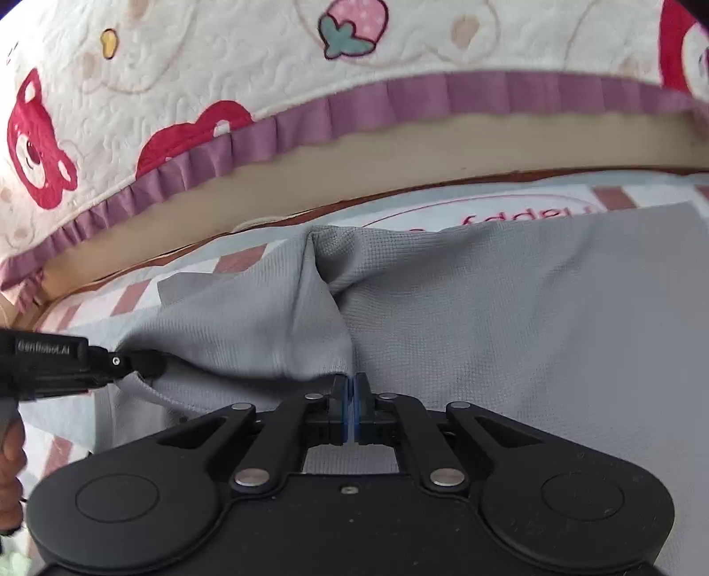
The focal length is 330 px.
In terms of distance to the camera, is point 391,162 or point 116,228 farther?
point 116,228

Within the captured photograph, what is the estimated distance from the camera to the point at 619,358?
14.7cm

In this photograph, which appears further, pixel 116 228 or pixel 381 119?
pixel 116 228

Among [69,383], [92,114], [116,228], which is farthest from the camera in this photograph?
[116,228]

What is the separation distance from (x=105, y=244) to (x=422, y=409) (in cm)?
57.3

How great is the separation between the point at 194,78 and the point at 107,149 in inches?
6.64

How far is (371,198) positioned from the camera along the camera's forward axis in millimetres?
348

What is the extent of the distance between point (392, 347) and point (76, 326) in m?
0.543

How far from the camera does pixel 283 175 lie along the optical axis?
343mm

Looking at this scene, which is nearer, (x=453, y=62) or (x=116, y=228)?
(x=453, y=62)

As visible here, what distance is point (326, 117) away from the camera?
0.285 meters

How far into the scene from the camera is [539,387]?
0.158m

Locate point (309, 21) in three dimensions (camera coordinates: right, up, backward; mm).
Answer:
(-32, 252, -216)

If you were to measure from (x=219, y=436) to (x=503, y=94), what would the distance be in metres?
0.333

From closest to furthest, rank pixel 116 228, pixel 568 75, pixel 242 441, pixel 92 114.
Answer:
pixel 242 441, pixel 568 75, pixel 92 114, pixel 116 228

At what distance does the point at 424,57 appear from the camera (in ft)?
0.755

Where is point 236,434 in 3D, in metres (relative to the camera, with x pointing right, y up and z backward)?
(-0.028, -0.034, -0.076)

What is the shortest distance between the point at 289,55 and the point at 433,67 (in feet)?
0.436

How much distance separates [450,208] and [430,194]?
0.037m

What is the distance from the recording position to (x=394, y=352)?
20.8 cm

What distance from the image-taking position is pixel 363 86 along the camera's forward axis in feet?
0.846

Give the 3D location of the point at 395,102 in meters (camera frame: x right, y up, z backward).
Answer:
(0.046, 0.186, -0.265)

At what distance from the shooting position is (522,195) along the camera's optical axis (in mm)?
279
